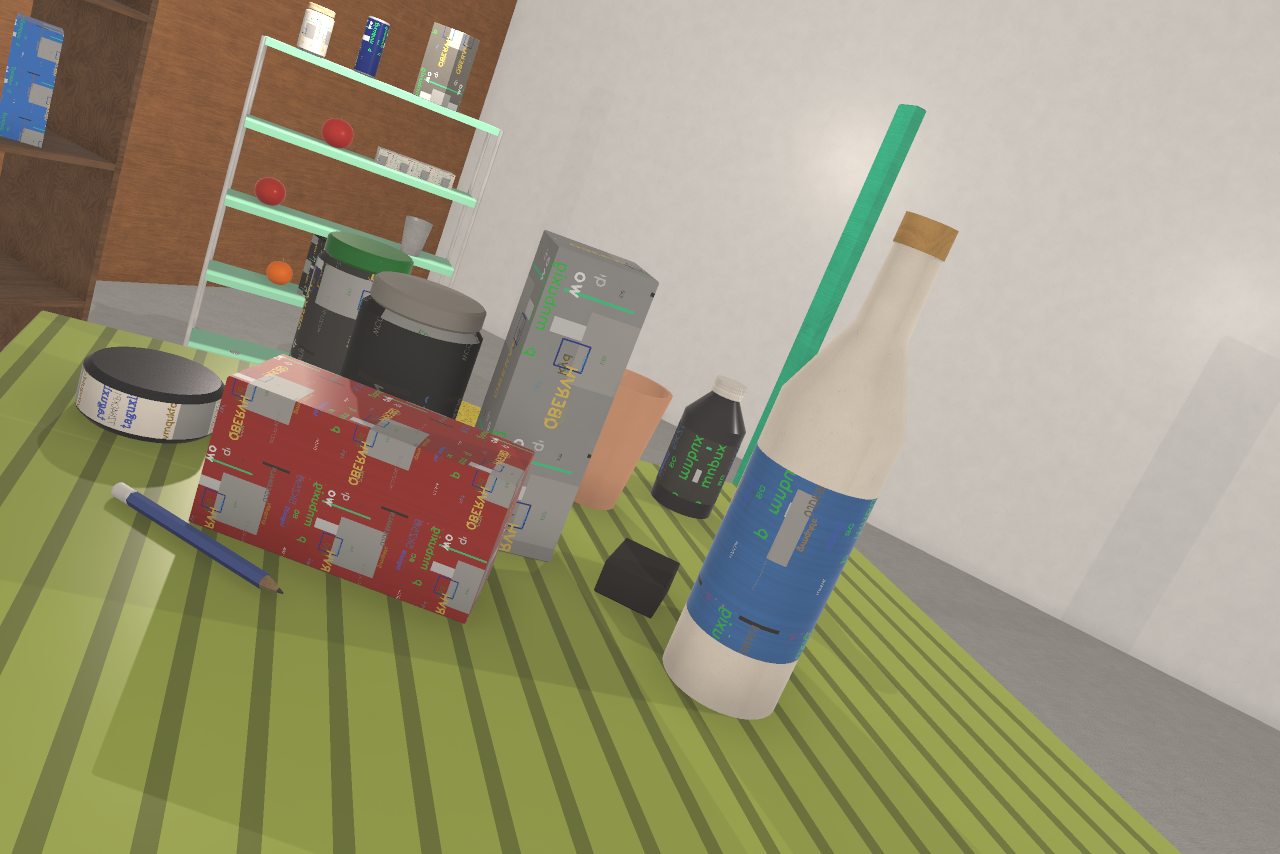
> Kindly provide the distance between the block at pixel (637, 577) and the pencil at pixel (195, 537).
About 269 millimeters
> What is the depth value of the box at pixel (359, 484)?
About 495 millimeters
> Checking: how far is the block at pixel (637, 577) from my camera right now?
About 604 millimeters
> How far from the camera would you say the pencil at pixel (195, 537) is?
About 481 millimeters
